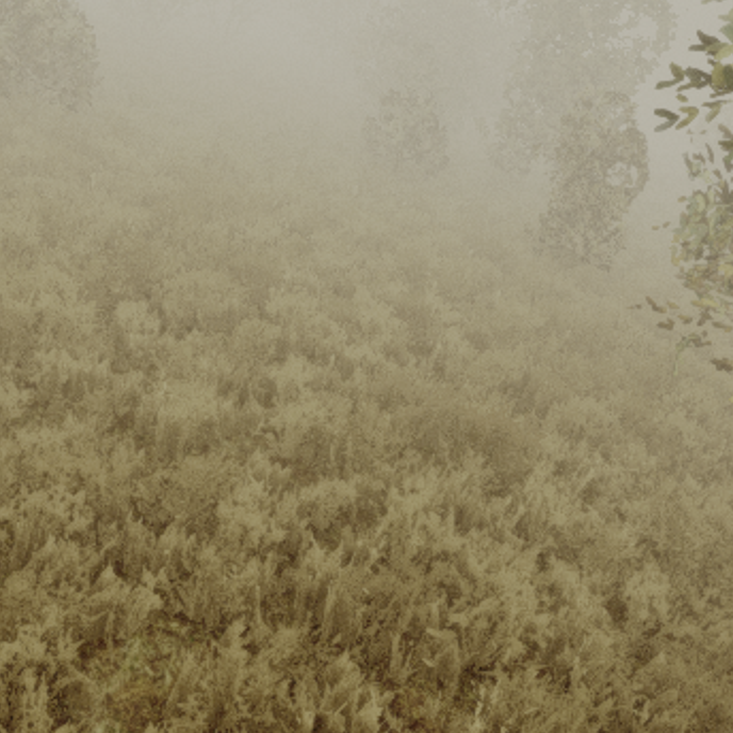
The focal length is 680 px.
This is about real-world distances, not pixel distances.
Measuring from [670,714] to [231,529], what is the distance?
2.64m

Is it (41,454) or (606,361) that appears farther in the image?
(606,361)

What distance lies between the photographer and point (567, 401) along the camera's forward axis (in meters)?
6.85

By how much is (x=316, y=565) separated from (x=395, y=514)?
23.2 inches

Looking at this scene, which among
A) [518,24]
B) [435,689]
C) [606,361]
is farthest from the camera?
[518,24]

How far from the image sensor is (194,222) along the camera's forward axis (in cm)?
814

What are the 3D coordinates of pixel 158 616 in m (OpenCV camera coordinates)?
(-1.18, 1.37, 4.11)

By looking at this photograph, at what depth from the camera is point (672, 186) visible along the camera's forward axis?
28726 millimetres

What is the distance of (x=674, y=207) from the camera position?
21242mm

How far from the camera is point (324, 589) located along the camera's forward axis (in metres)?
4.38

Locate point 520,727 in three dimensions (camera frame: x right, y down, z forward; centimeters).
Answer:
(80, 183, 396)

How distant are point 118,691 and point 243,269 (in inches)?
220

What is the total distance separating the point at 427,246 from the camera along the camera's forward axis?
969 centimetres

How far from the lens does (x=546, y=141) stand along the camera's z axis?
53.3 ft

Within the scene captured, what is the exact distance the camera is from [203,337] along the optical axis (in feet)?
21.3

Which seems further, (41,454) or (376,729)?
(41,454)

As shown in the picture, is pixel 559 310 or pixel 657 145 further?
pixel 657 145

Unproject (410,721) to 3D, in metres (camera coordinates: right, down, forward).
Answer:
(0.23, 1.85, 4.04)

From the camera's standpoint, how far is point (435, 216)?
13217mm

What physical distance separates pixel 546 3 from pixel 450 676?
52.0 ft

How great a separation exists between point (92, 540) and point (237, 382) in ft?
6.67

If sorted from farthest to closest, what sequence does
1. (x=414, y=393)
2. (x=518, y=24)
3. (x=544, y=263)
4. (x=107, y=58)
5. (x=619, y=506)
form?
1. (x=518, y=24)
2. (x=107, y=58)
3. (x=544, y=263)
4. (x=414, y=393)
5. (x=619, y=506)

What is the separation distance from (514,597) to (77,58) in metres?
13.3
